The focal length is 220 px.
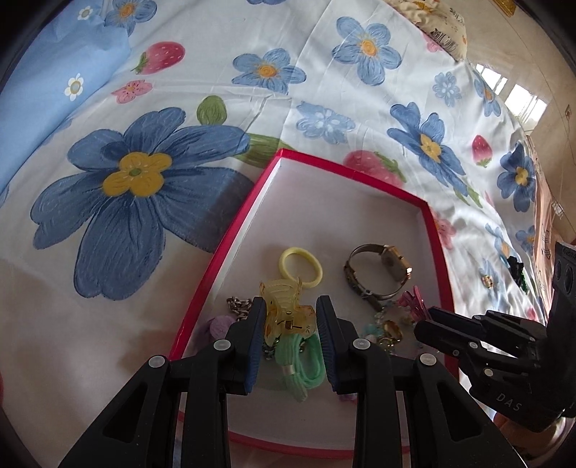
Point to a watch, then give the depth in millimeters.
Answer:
(378,274), 207 millimeters

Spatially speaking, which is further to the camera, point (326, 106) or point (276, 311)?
point (326, 106)

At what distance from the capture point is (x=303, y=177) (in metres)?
0.27

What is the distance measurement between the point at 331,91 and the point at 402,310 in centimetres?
43.1

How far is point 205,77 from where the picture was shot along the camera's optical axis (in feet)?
0.99

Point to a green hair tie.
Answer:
(306, 364)

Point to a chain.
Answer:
(238, 306)

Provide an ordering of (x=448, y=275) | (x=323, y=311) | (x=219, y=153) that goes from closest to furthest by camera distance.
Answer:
(x=323, y=311)
(x=448, y=275)
(x=219, y=153)

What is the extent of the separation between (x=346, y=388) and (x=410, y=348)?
0.13m

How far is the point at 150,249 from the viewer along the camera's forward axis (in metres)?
0.15

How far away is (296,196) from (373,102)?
36.7 cm

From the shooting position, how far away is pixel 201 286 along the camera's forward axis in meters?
0.14

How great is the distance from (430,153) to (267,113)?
418 mm

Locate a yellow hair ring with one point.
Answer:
(301, 265)

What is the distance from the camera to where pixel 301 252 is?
0.20 m

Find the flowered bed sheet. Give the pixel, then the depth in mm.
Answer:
(180,223), 175 mm

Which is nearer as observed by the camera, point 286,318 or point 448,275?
point 286,318

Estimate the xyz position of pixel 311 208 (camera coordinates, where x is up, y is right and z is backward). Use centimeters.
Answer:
(4.1, 2.2, -24.0)

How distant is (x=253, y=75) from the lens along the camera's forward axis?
32.7 centimetres

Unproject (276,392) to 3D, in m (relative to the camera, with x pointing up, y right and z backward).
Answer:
(-0.098, -0.010, -0.127)

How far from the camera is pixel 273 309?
0.406 feet

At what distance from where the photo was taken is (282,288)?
131mm

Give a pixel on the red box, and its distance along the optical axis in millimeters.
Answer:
[216,259], 153 millimeters
